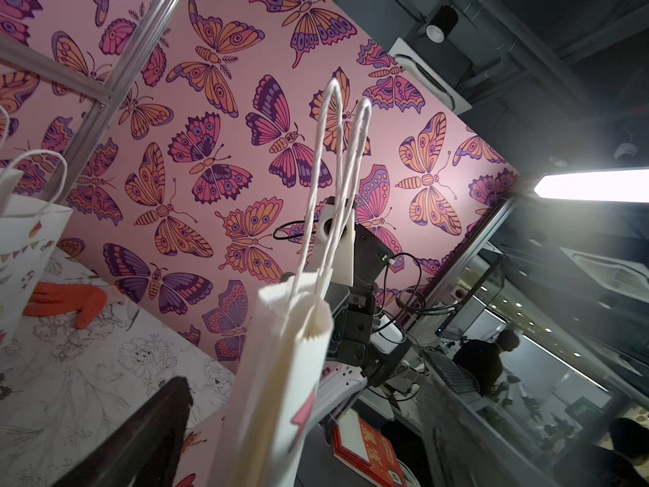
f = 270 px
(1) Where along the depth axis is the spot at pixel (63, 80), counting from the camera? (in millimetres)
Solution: 520 mm
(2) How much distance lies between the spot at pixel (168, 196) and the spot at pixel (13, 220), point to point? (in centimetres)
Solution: 40.9 cm
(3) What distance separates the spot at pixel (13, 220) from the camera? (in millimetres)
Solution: 325 mm
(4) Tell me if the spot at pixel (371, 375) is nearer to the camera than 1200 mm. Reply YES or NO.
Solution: YES
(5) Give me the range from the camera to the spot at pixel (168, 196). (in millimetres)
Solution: 722 mm
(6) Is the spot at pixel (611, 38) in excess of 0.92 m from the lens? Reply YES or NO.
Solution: YES
